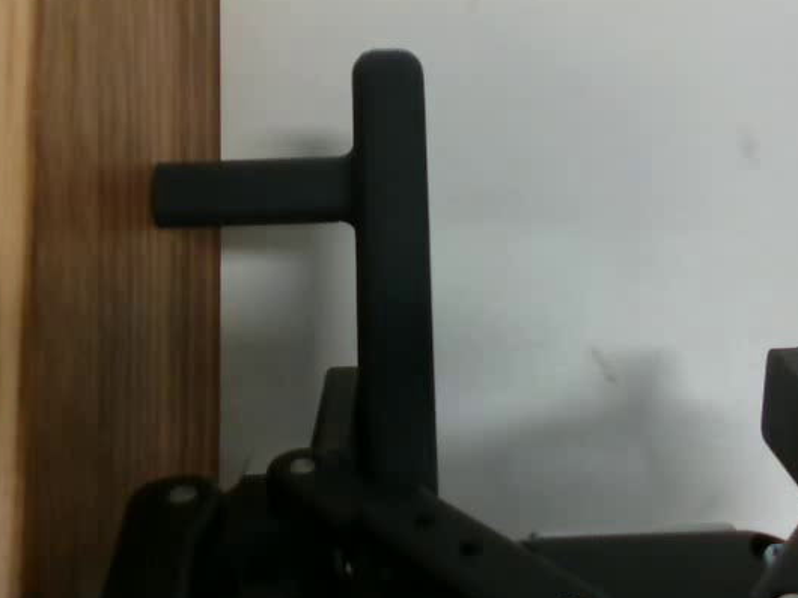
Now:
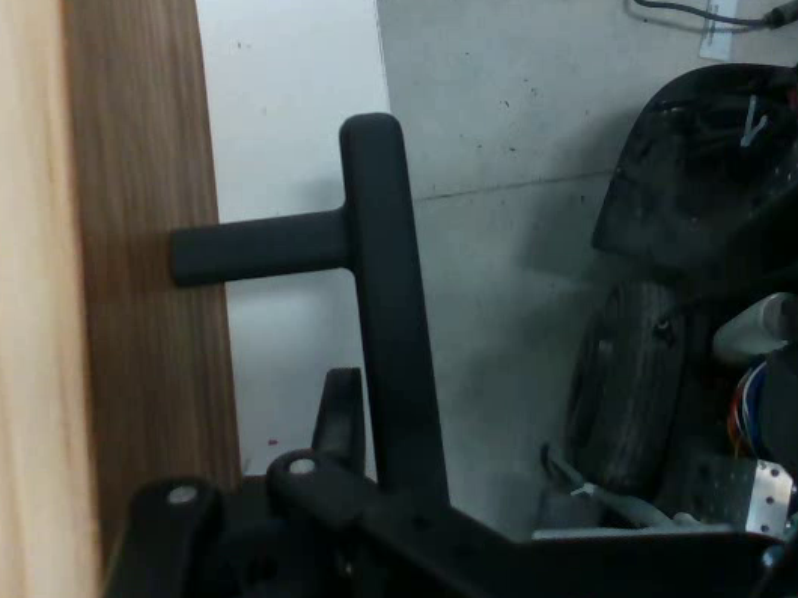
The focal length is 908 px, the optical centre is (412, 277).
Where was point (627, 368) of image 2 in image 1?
out of view
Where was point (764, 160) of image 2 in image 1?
out of view
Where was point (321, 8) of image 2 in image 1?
out of view
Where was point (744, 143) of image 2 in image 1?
out of view
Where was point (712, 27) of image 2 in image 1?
out of view
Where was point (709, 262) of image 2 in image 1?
out of view
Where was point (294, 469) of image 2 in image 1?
on the gripper
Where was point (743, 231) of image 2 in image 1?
out of view
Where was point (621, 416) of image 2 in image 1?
out of view
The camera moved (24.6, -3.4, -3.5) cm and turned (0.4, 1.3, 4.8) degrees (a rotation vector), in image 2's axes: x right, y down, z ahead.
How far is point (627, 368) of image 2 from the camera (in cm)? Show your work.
Same point in image 1: out of view, so can't triangulate
Depth by eye ≈ 64.6 cm
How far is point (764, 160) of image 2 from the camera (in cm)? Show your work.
Same point in image 1: out of view, so can't triangulate
Depth by eye ≈ 65.3 cm
